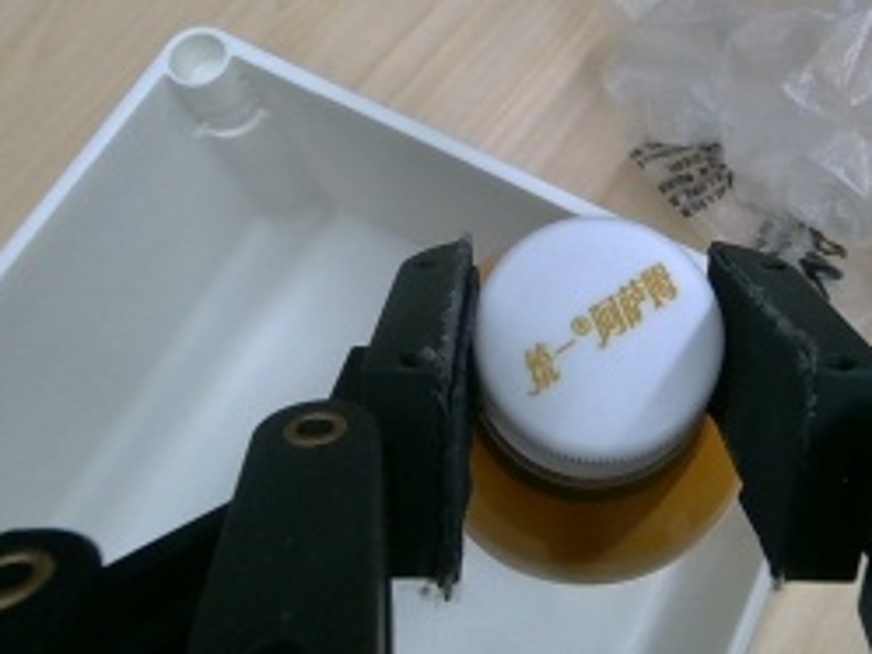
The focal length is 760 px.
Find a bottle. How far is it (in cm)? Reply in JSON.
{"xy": [604, 477], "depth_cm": 9.3}
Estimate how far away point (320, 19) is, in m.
0.307
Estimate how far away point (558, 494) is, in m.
0.099
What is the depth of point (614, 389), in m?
0.090
